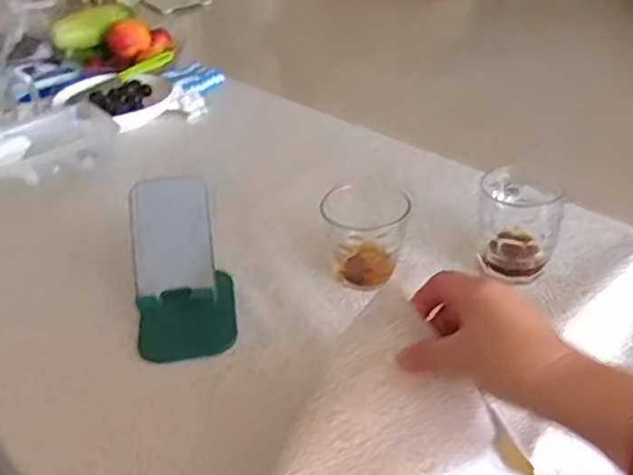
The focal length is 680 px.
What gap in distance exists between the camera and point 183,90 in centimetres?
103.9

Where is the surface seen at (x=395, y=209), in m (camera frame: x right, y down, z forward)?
(0.074, -0.027, 0.638)

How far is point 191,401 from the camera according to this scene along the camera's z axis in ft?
1.806

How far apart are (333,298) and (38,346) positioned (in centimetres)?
27.2

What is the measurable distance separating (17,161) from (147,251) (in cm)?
32.6

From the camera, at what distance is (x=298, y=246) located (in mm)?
729

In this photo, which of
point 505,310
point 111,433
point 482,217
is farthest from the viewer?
point 482,217

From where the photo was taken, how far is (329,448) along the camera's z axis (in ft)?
1.408

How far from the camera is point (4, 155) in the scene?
82.0cm

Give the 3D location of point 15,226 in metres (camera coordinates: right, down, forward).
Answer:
(-0.335, -0.013, 0.769)

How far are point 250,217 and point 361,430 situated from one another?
386 mm

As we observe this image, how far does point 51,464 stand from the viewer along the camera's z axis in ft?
1.651

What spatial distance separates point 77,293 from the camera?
68.4cm

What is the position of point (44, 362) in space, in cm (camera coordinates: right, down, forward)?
(-23.8, 10.9, 60.3)

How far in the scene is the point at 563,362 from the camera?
37.4 cm

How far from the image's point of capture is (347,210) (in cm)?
63.3

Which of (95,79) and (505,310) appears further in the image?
(95,79)

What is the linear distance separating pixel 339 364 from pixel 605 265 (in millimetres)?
347

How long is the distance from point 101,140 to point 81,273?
0.252 m

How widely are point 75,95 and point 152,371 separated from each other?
60.6cm

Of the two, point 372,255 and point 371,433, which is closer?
point 371,433

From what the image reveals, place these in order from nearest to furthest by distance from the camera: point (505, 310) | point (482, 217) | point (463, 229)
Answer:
point (505, 310)
point (482, 217)
point (463, 229)

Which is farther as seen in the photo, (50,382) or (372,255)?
(372,255)
